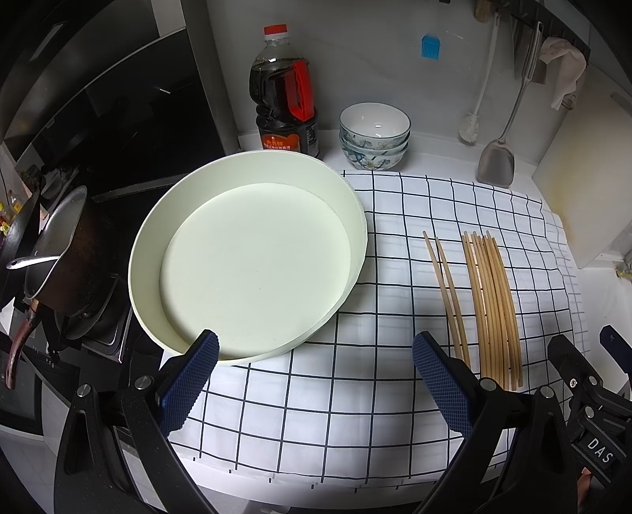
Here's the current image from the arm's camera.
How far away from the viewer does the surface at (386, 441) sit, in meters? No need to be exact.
About 0.20 m.
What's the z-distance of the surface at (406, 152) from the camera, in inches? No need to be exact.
About 17 in.
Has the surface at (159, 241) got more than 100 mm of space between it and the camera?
Yes.
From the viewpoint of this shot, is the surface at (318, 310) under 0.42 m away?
Yes.
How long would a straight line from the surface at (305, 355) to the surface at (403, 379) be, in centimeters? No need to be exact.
About 11 cm.
